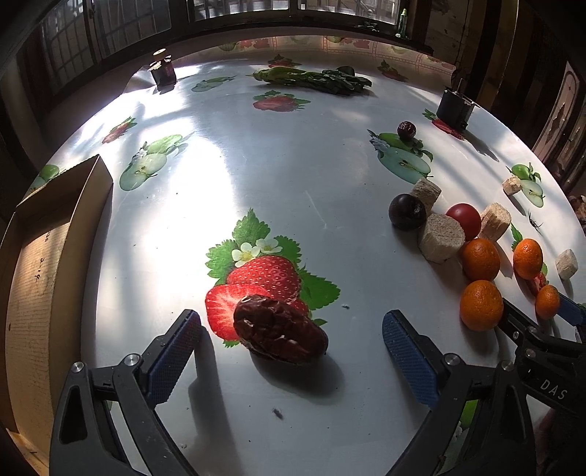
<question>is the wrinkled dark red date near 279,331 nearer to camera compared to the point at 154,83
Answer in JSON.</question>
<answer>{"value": true}</answer>
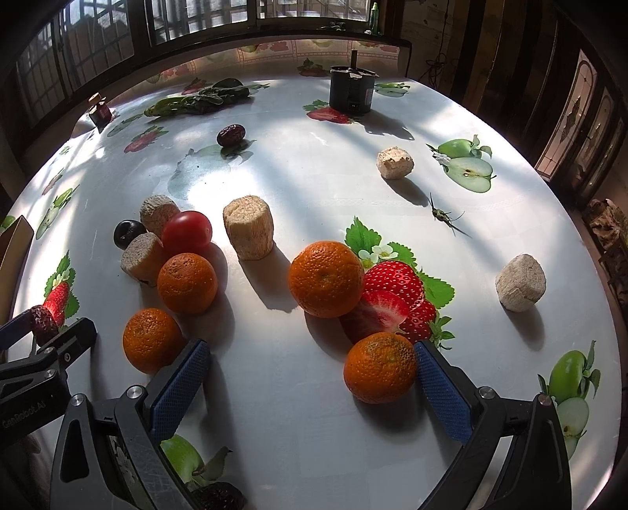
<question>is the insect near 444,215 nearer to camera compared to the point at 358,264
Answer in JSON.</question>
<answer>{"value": false}</answer>
